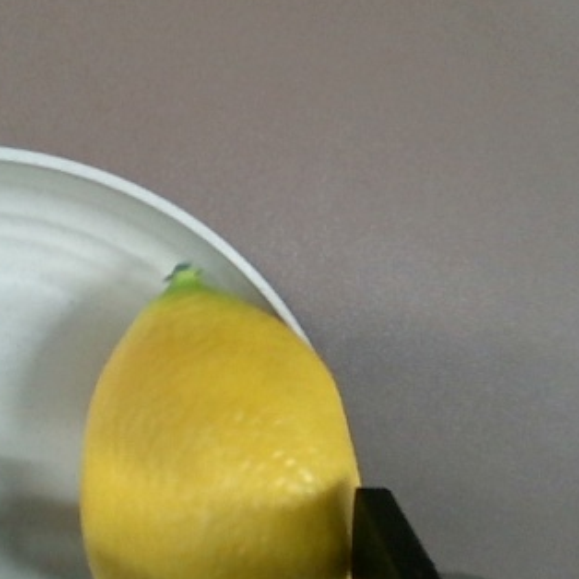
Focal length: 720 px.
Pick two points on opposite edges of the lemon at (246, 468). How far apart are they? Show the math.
Physical span ≈ 5.8 cm
Endpoints: (82, 523), (349, 435)
Span in pixels = sqrt((349 - 82)^2 + (523 - 435)^2) = 281 px
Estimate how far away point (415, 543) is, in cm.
12.4
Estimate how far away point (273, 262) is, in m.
0.203
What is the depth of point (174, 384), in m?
0.146
